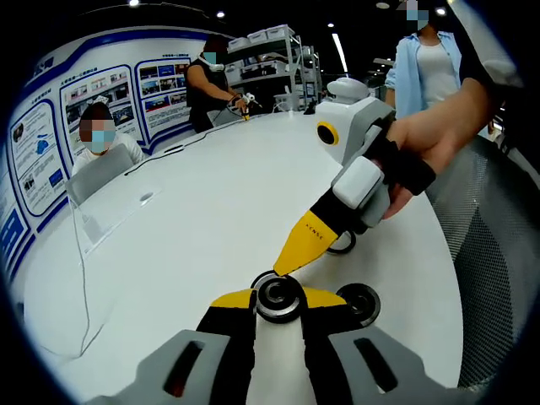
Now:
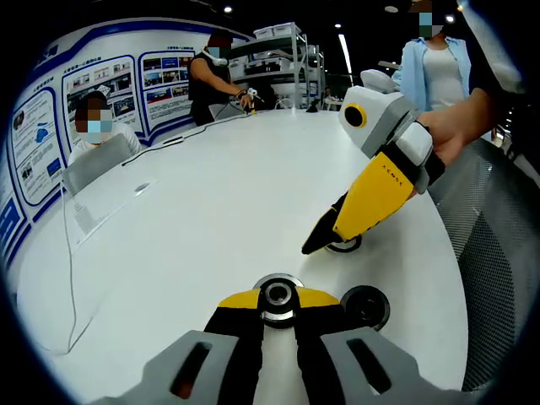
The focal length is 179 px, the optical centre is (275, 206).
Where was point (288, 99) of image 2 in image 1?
[286, 102]
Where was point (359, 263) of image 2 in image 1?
[353, 263]
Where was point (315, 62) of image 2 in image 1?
[311, 63]
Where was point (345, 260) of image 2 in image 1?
[339, 260]
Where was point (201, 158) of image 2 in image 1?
[201, 166]
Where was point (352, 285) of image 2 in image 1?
[344, 283]
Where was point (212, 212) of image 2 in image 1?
[214, 219]
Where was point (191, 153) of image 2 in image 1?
[191, 162]
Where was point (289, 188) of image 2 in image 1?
[287, 193]
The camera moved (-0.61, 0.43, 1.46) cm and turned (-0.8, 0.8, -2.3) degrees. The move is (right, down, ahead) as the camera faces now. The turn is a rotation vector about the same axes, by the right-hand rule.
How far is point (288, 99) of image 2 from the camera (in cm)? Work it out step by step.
Same point in image 1: (286, 102)
Lens distortion: too large to triangulate
Estimated depth ≈ 216.8 cm
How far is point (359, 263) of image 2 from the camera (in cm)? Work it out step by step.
Same point in image 1: (353, 263)
Lens distortion: too large to triangulate
Estimated depth ≈ 15.7 cm
